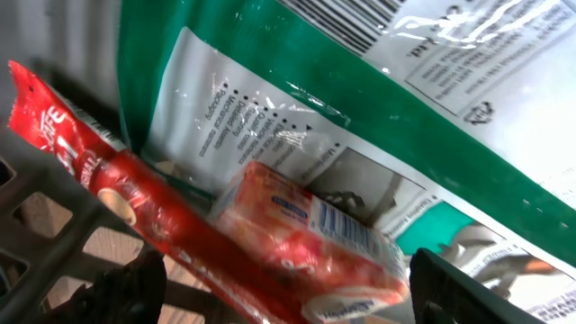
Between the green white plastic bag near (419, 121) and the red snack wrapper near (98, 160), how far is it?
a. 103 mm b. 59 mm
a
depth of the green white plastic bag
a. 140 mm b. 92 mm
b
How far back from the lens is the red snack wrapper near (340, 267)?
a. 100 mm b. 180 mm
a
